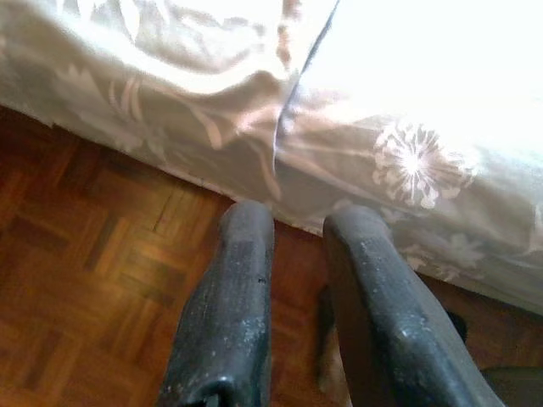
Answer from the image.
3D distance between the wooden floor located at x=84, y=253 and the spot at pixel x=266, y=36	63.8 cm
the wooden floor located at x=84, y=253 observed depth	71.3 cm
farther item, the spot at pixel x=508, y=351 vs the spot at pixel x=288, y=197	the spot at pixel x=508, y=351
